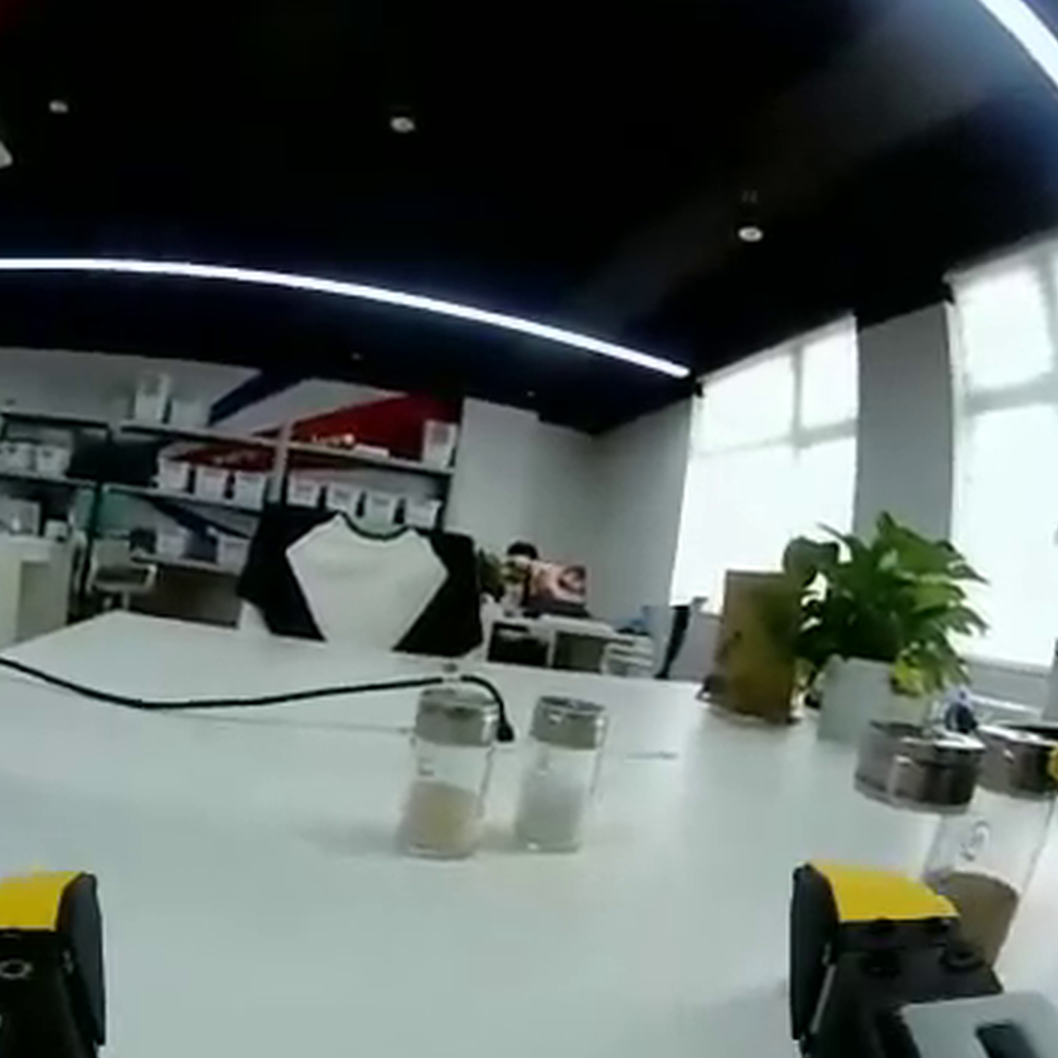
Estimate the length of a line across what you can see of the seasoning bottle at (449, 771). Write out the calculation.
Real span ≈ 4.1 cm
Opposite edges: (415, 766), (489, 777)
Apparent span = sqrt((489 - 415)^2 + (777 - 766)^2) = 75 px
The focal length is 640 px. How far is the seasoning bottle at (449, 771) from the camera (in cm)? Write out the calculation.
Distance from the camera = focal length * real span / apparent span = 640 * 4.1 / 75 = 35.0 cm
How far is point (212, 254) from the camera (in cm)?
347.9
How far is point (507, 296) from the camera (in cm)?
381.8
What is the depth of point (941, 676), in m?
0.814
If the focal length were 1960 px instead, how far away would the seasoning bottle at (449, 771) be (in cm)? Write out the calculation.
Distance from the camera = focal length * real span / apparent span = 1960 * 4.1 / 75 = 107.1 cm
